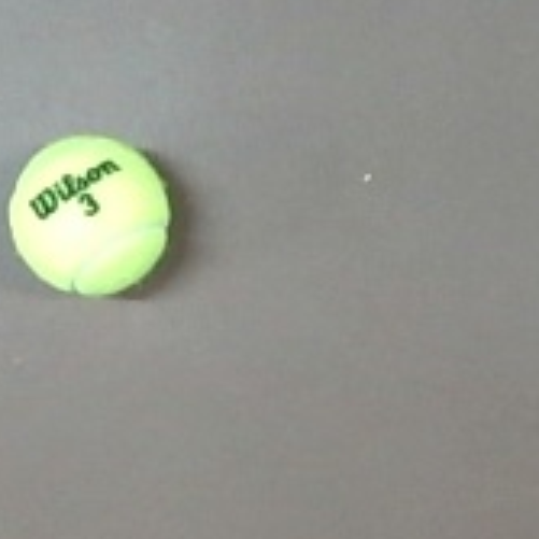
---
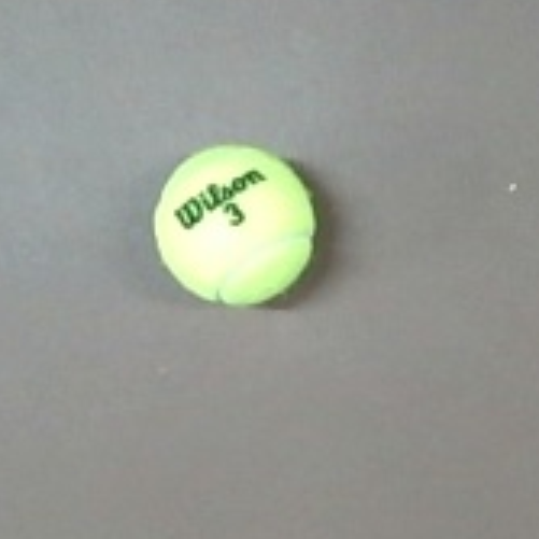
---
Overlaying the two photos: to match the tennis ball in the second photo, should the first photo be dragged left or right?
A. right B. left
A. right
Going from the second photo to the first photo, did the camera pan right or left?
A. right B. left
A. right
